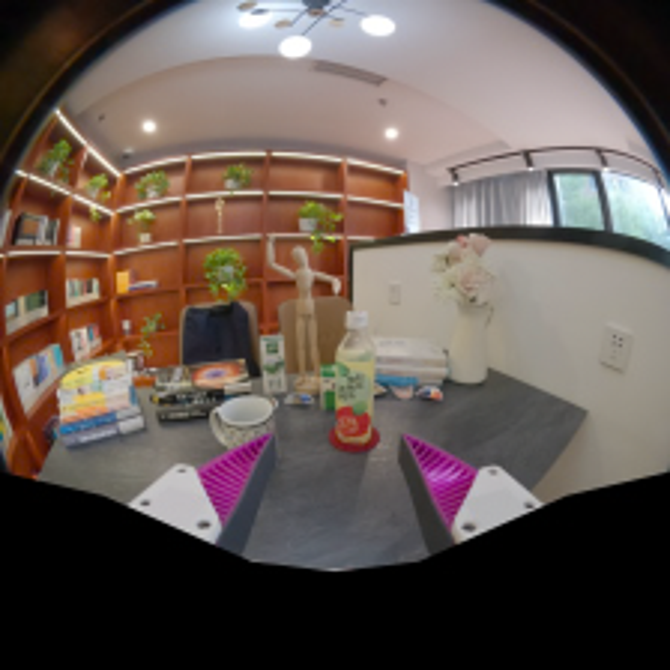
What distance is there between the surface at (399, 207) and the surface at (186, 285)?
8 feet
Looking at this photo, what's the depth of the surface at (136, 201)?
6 feet
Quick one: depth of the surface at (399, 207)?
9 feet
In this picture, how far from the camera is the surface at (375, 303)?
4 feet
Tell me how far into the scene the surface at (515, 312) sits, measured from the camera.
2 feet
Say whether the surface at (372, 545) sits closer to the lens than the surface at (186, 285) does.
yes
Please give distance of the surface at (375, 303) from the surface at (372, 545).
4 feet
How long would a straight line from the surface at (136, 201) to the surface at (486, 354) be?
10 feet
